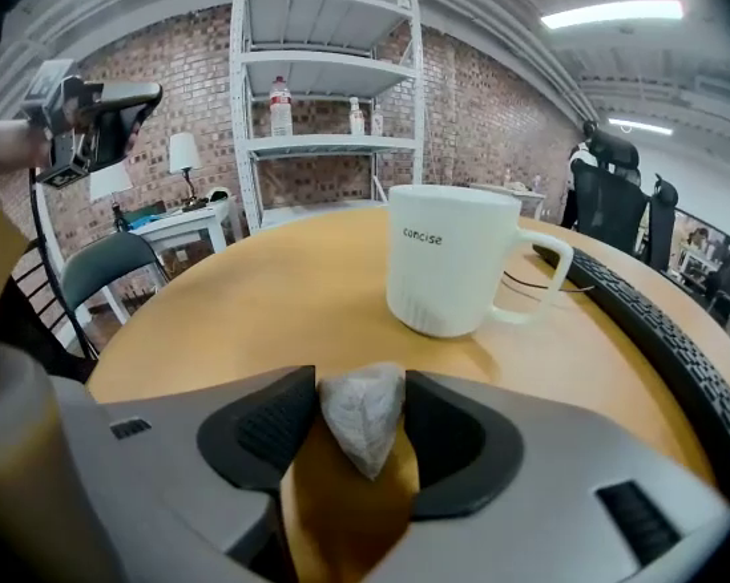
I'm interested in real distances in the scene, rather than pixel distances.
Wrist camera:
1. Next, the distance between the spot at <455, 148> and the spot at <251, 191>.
186.0 cm
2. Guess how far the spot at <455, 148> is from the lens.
156.8 cm
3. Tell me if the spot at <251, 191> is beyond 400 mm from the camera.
yep
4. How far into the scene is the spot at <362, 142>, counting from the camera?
80.7 cm
